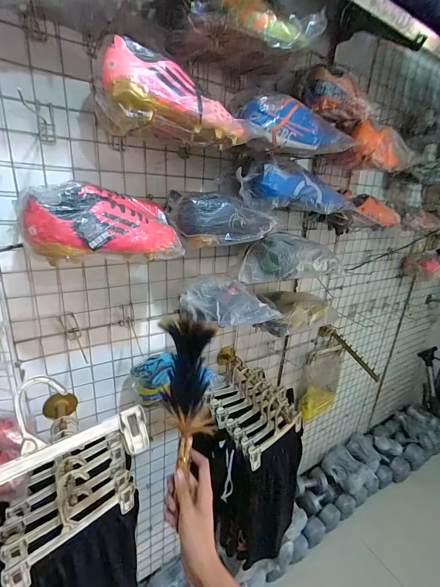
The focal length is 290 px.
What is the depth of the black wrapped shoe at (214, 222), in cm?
65.0
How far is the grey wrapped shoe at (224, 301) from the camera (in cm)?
73.3
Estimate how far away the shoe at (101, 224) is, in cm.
51.4
